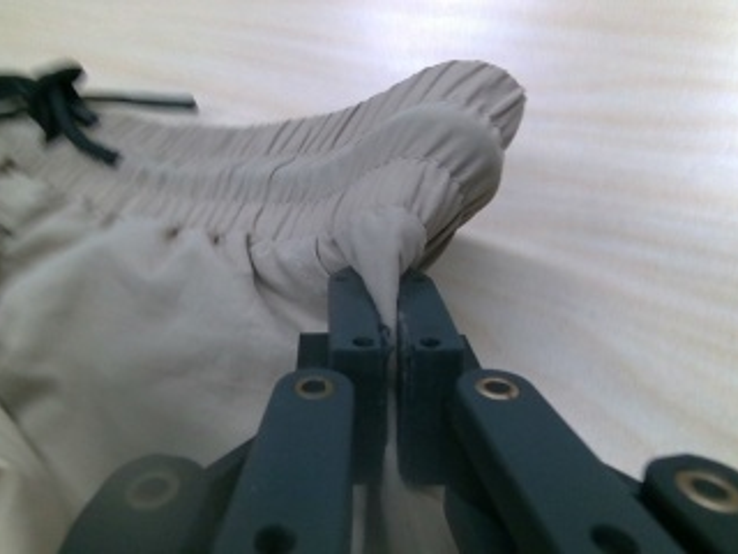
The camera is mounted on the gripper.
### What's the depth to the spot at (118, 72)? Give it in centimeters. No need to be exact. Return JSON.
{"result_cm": 26}

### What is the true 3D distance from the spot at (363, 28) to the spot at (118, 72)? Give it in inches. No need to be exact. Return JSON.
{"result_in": 5}

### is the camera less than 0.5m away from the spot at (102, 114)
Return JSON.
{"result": true}

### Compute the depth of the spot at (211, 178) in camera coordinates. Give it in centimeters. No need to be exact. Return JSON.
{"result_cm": 19}

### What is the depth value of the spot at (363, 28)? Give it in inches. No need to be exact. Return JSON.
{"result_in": 10}

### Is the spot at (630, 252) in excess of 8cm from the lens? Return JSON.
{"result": true}

